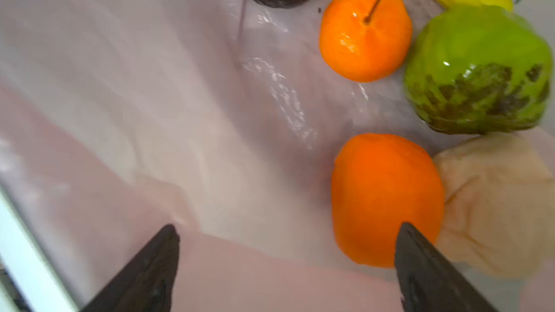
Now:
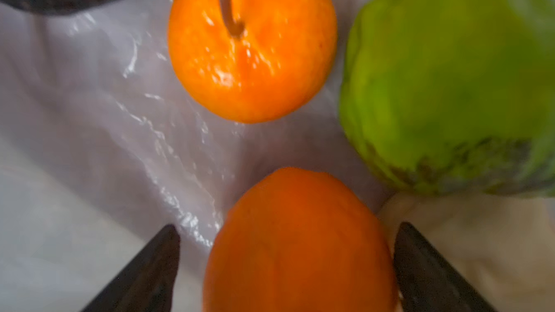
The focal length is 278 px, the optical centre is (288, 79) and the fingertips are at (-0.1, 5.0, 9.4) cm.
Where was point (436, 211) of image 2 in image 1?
[467, 147]
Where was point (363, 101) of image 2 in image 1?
[428, 57]
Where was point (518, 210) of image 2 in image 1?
[519, 145]
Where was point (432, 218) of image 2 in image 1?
[464, 151]
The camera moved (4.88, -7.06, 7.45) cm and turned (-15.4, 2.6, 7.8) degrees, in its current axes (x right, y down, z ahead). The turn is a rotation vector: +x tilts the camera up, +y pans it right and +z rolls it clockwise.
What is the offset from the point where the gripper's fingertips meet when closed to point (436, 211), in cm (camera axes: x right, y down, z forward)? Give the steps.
Same point in image 1: (467, 147)
Lens distortion: small
Corrected for the turn = (467, 147) rotated by (15.4, -2.6, -7.8) degrees = (449, 48)
Disparity in y = 48 - 211 = -163 px
Pixels from centre = 48 - 79 = -31 px
Depth = (focal length · move down - pixels from centre · move ahead) / disparity = (278 · (-7.06) - (-31) · 7.45) / (-163) = (-1962.68 - (-230.95)) / (-163) = -1731.73 / (-163) = 10.6 cm
Right of the camera ≈ 5.7 cm
Down from the camera ≈ 4.7 cm
Offset = (right, down, depth) - fingertips = (5.7, 4.7, 10.6) - (-0.1, 5.0, 9.4) = (5.8, -0.3, 1.2) cm
Between the fingers? no
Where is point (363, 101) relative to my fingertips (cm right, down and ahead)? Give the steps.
Same point in image 1: (428, 57)
Lens distortion: small
Corrected for the turn = (428, 57) rotated by (15.4, -2.6, -7.8) degrees = (412, -40)
Disparity in y = -40 - 101 = -141 px
Pixels from centre = -40 - 79 = -119 px
Depth = (focal length · move down - pixels from centre · move ahead) / disparity = (278 · (-7.06) - (-119) · 7.45) / (-141) = (-1962.68 - (-886.55)) / (-141) = -1076.13 / (-141) = 7.6 cm
Right of the camera = (x - centre x) · depth / focal length = (363 - 288) · 7.6 / 278 = 2.1 cm
Down from the camera = (y - centre y) · depth / focal length = (101 - 79) · 7.6 / 278 = 0.6 cm
Offset = (right, down, depth) - fingertips = (2.1, 0.6, 7.6) - (-0.1, 5.0, 9.4) = (2.2, -4.4, -1.8) cm
Between the fingers? no
